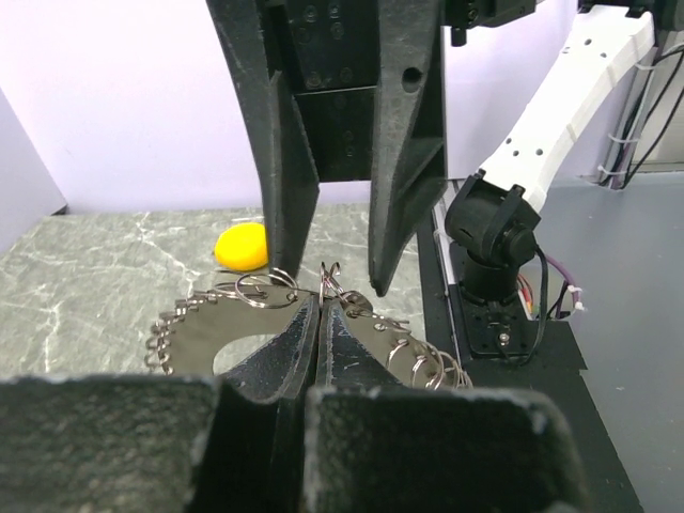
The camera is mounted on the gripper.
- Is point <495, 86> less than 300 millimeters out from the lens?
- no
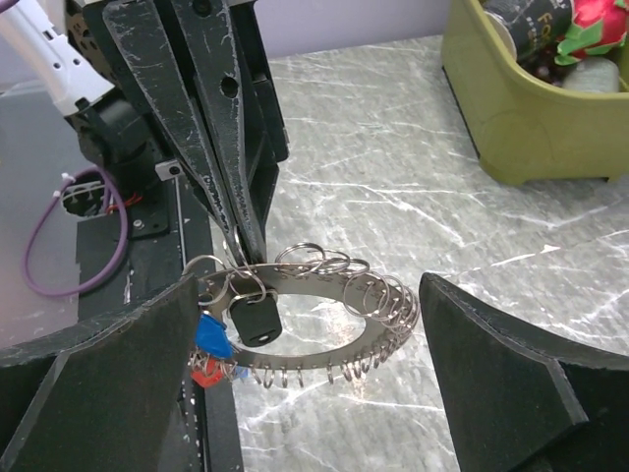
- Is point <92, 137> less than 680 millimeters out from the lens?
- yes
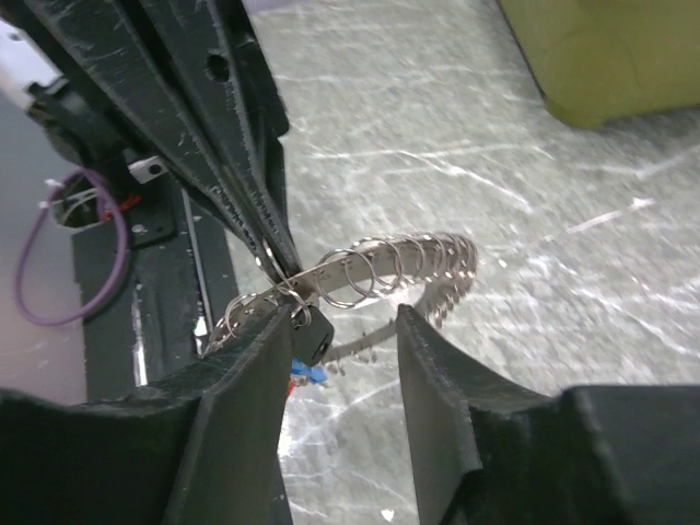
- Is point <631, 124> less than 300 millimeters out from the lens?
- no
